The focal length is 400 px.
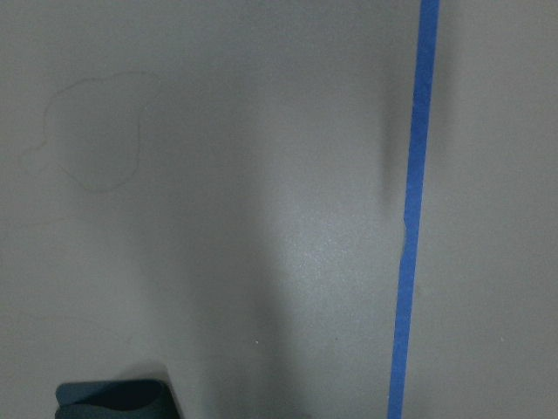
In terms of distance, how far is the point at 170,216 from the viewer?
26.1cm

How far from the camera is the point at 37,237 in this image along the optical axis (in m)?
0.272

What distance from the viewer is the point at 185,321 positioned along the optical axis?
0.927 feet

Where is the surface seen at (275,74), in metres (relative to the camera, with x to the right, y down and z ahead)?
(-0.002, -0.077, 0.233)

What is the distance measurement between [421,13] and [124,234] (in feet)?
0.735

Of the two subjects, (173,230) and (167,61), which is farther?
(173,230)

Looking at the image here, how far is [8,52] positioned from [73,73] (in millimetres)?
41

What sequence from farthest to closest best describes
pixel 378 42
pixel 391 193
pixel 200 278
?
pixel 200 278, pixel 391 193, pixel 378 42

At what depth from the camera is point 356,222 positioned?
25.4 cm

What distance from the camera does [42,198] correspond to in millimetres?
264

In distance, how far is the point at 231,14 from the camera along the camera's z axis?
22.6 centimetres

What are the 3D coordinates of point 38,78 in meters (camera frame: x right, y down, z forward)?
(-0.145, -0.078, 0.242)

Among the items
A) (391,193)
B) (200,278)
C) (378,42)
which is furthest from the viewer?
(200,278)

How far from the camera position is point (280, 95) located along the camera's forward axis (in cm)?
23.6

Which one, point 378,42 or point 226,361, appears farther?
point 226,361

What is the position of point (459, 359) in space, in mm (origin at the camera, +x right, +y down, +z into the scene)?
(124, 104, 277)

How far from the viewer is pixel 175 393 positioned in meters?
0.301

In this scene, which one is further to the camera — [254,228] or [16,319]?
[16,319]

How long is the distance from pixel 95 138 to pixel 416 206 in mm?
204

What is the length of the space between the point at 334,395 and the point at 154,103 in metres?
0.235

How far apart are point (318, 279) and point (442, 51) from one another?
0.510ft

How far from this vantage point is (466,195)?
245 mm

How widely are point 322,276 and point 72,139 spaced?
0.594ft
